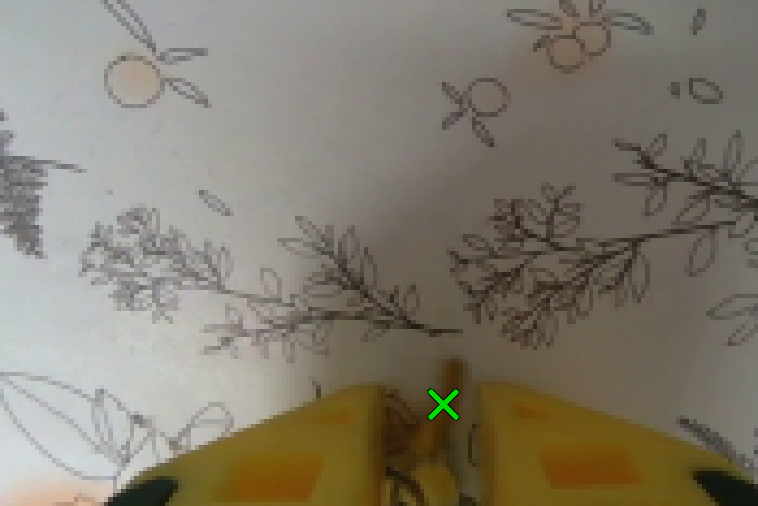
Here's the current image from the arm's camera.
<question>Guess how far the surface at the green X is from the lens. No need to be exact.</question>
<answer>9 cm</answer>
